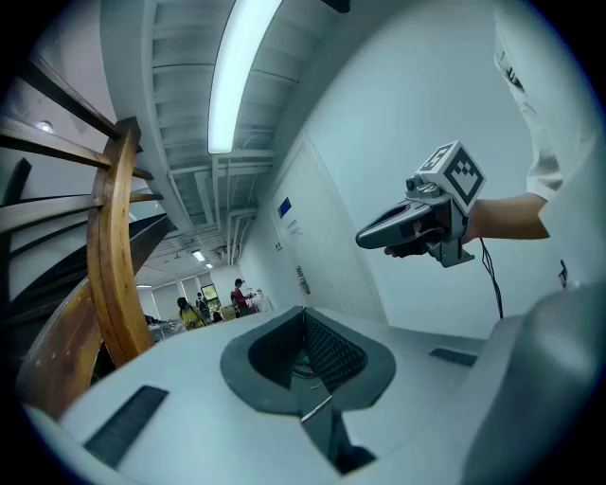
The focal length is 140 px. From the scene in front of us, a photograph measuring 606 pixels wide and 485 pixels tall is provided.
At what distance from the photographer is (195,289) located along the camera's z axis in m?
4.457

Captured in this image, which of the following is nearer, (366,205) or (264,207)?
(366,205)

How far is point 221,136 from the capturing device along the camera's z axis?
84.4 centimetres

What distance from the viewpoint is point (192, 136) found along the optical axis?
0.951 m

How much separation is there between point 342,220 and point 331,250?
27.0cm

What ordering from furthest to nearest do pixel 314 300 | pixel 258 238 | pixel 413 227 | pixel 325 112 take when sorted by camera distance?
pixel 258 238
pixel 314 300
pixel 325 112
pixel 413 227

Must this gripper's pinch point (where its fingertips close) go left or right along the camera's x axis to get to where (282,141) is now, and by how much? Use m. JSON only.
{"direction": "left", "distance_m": 0.212}

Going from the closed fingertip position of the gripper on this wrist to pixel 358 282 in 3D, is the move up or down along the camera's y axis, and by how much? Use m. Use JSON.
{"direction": "down", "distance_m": 0.257}

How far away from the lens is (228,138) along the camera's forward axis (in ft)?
2.922

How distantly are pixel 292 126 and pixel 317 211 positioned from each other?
833mm

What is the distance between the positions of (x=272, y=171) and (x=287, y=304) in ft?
6.776

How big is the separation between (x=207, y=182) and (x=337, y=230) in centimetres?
173.5

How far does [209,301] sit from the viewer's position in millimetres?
4761

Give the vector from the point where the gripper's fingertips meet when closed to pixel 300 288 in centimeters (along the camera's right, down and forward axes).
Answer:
(-3.8, 55.7, 160.8)

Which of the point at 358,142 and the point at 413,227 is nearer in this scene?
the point at 413,227

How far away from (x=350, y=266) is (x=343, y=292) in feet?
0.893

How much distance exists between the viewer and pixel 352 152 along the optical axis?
746mm

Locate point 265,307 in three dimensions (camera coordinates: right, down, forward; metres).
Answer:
(-0.969, 1.768, 3.440)

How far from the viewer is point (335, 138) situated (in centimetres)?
80.7

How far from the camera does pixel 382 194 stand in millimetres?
686

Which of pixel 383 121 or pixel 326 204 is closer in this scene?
pixel 383 121

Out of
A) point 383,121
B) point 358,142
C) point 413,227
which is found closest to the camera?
point 413,227

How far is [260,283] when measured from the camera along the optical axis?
355.0 centimetres

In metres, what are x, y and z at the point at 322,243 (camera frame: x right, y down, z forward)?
(0.160, 0.038, 1.171)

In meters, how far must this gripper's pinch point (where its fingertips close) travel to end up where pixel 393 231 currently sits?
0.130

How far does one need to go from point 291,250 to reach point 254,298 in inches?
130.59

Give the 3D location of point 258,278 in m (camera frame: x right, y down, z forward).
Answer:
(-1.193, 1.028, 3.629)
